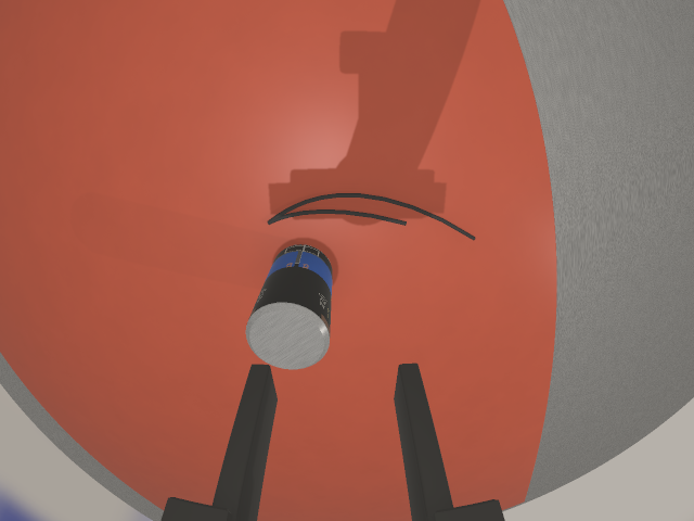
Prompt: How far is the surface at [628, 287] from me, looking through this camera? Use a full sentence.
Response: The surface at [628, 287] appears at a camera distance of 145.1 centimeters.

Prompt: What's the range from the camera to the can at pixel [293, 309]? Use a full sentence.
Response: The camera's distance to the can at pixel [293, 309] comes out to 22.2 centimeters.

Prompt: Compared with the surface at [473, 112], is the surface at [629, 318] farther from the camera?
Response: yes

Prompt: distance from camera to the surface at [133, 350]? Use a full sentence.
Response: The camera depth at the surface at [133, 350] is 39.4 centimeters.

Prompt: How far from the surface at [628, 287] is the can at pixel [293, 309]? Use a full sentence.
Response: The distance separating the can at pixel [293, 309] and the surface at [628, 287] is roughly 220.9 centimeters.

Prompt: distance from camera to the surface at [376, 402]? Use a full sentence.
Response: The depth of the surface at [376, 402] is 43.5 centimeters.

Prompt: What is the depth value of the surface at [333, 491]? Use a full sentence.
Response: The camera depth at the surface at [333, 491] is 56.9 centimeters.

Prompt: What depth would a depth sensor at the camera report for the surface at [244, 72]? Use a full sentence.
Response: The surface at [244, 72] is at a depth of 25.6 centimeters.

